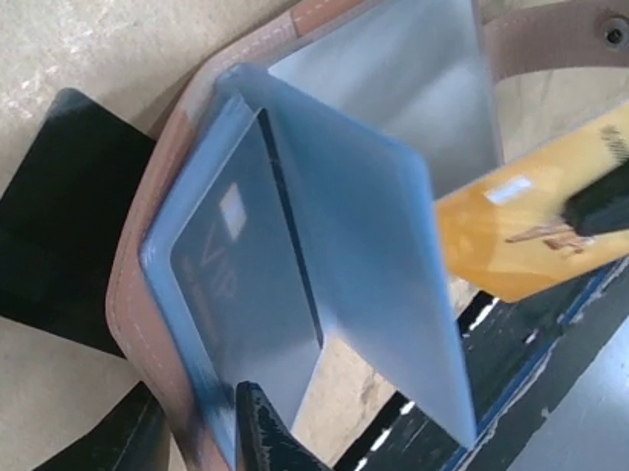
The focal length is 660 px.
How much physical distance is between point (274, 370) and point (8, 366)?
7.1 cm

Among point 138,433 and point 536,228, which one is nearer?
point 138,433

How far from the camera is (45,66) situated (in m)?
0.134

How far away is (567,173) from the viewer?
151 millimetres

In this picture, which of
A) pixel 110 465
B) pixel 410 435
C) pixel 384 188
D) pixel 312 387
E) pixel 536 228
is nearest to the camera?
pixel 110 465

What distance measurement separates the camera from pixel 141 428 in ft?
0.339

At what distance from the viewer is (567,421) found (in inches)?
14.81

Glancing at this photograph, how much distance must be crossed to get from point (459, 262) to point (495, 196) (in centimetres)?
2.5

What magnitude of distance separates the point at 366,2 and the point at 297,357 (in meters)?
0.100

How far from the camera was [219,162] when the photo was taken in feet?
0.476

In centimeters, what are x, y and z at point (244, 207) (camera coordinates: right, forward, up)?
(-1.7, 15.5, 0.6)

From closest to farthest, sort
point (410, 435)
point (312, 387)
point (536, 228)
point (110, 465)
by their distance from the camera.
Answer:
point (110, 465)
point (536, 228)
point (312, 387)
point (410, 435)

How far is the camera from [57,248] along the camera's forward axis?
0.488 feet

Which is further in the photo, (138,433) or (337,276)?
(337,276)

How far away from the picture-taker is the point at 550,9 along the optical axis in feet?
0.670

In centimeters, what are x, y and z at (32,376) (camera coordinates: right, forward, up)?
(-7.1, 15.6, -3.6)

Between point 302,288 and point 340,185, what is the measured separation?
0.049m

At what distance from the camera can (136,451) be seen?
9.4cm

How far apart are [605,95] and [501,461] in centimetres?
18.1

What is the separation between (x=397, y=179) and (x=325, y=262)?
0.054 metres

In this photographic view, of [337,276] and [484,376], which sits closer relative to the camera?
[337,276]

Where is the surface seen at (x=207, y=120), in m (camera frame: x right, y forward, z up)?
(-0.025, 0.154, 0.027)

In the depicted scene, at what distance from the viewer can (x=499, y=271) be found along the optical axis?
0.595ft
